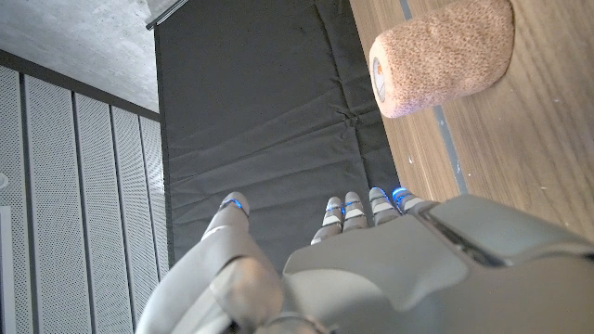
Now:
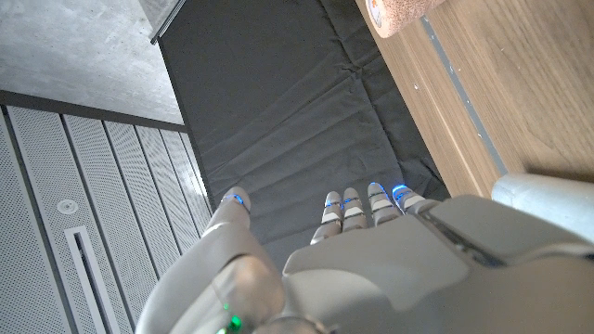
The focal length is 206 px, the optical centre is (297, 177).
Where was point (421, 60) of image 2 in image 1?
[422, 139]
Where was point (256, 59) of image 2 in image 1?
[251, 76]
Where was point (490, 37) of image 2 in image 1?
[526, 163]
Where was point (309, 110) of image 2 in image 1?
[295, 144]
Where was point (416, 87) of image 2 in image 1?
[410, 161]
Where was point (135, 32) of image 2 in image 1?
[131, 12]
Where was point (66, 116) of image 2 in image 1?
[27, 77]
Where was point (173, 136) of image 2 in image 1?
[152, 127]
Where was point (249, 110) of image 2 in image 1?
[232, 126]
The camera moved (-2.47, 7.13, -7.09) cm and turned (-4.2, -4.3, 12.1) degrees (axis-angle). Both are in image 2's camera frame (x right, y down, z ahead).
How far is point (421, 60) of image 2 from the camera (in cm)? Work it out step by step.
In image 1: (422, 139)
Lens distortion: small, but non-square pixels can throw off triangulation
Depth ≈ 35.2 cm
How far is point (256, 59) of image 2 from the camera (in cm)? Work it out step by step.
In image 1: (251, 76)
Lens distortion: small, but non-square pixels can throw off triangulation
Depth ≈ 83.0 cm
